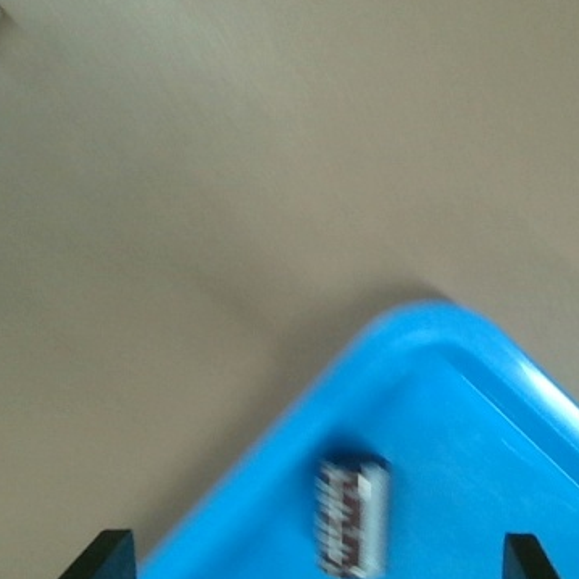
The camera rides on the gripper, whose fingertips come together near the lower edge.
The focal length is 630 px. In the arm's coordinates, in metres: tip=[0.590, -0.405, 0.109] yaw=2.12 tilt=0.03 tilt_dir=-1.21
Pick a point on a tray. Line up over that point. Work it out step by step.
Tray: at (531, 373)
Spot straight below the gripper: (338, 473)
Error right in the image ~ 0.074 m
Error up in the image ~ 0.039 m
Image right, in the arm's axes = (cos(yaw), sin(yaw)) = (cos(2.12), sin(2.12)) = (-0.522, 0.853)
Image up, in the arm's axes = (-sin(yaw), cos(yaw)) = (-0.853, -0.522)
Move = error right * image right + error up * image up = 0.074 * (-0.522, 0.853) + 0.039 * (-0.853, -0.522) = (-0.072, 0.043) m
New position = tip + move = (0.590, -0.405) + (-0.072, 0.043) = (0.518, -0.362) m
Length of the move = sqrt((-0.072)**2 + 0.043**2) = 0.084 m
Lined up already (within 0.02 m)? 0.084 >= 0.02, so no
